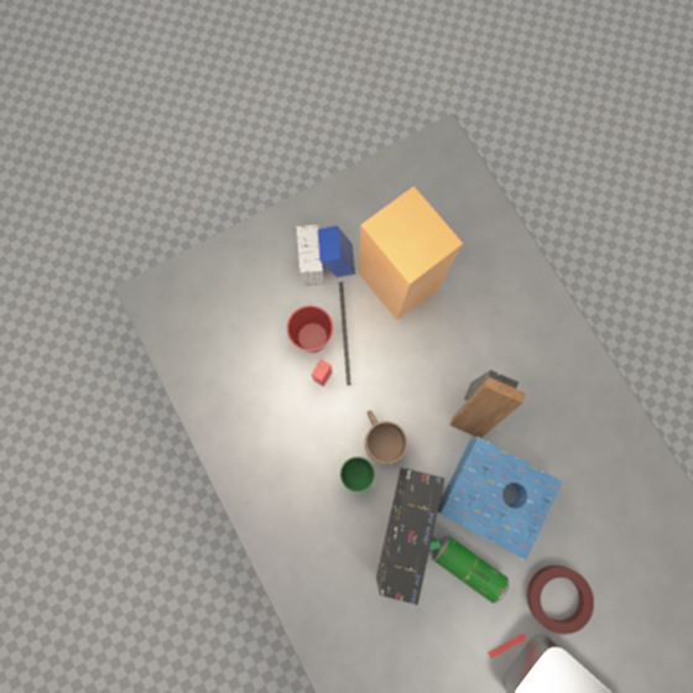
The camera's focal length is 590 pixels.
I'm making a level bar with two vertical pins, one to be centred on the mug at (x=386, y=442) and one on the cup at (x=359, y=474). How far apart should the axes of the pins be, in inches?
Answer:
3
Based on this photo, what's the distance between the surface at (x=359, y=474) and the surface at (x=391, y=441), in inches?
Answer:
3
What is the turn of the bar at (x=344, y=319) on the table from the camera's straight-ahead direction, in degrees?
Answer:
3
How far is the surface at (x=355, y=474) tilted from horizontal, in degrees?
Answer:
1
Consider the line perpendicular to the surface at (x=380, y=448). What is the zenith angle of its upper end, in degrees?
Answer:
0
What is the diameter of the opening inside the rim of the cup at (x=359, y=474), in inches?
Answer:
2
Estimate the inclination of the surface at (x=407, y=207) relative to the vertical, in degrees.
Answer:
90
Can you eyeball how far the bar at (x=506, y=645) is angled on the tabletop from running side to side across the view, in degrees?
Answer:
26
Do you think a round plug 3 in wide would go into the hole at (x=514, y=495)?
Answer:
no
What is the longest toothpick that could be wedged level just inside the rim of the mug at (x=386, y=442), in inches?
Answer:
3
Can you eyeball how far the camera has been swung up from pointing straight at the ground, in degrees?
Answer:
11
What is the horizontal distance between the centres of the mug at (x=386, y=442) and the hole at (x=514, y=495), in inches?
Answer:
10
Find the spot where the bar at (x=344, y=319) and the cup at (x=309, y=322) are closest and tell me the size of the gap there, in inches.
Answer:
1
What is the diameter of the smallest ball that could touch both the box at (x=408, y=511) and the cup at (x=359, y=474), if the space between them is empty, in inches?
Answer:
2
